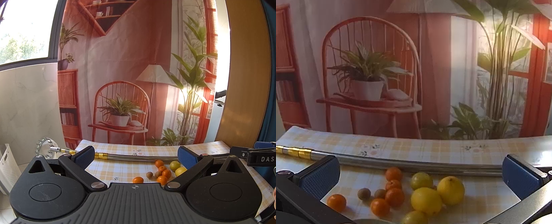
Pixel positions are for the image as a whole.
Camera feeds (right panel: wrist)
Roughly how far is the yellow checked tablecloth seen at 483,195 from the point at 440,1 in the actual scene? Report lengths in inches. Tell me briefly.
Looks like 24.3 inches.
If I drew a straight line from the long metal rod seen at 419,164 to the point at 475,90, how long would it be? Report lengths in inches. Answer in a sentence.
The distance is about 17.2 inches.
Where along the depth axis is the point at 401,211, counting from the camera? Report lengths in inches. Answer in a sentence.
The depth is 18.6 inches.
